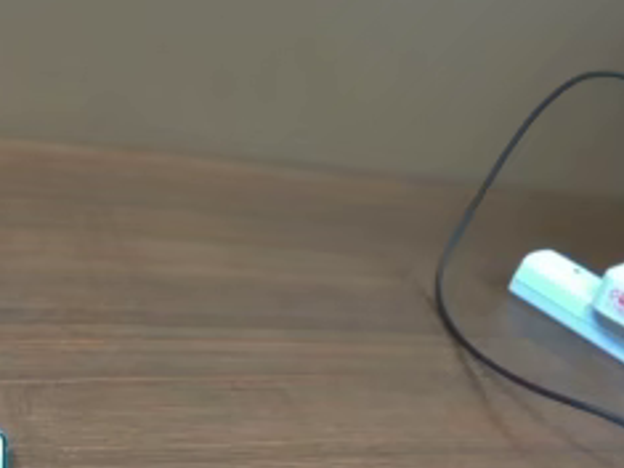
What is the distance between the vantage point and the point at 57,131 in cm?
61.7

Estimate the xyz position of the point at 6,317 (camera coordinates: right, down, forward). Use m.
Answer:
(-0.152, 0.042, 0.411)

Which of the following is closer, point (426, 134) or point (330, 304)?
point (330, 304)

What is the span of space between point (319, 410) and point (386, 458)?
3.9 centimetres

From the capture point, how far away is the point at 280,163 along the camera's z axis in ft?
2.34

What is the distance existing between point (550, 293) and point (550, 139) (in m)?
0.26

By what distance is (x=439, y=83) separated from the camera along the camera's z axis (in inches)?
29.16

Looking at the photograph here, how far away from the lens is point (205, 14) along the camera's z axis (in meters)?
0.62

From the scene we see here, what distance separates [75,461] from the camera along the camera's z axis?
0.34 meters

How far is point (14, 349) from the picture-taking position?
38.9cm

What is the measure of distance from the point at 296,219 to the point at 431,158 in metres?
0.20

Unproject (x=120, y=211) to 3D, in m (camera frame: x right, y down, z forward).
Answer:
(-0.125, -0.015, 0.550)

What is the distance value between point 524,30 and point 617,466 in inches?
15.64

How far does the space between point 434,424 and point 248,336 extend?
0.10 meters

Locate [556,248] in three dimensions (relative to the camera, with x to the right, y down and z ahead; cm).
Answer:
(18.7, 1.3, 72.6)

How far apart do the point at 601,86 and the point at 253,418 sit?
540mm

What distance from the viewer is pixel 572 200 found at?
851mm

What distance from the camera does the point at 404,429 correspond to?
0.44 meters

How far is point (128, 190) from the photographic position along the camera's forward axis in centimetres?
58.2

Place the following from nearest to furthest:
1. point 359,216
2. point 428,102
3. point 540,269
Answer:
point 540,269, point 359,216, point 428,102

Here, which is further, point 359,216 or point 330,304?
point 359,216

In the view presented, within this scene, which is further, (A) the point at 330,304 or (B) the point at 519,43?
(B) the point at 519,43

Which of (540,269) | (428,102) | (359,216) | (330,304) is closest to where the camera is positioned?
(330,304)
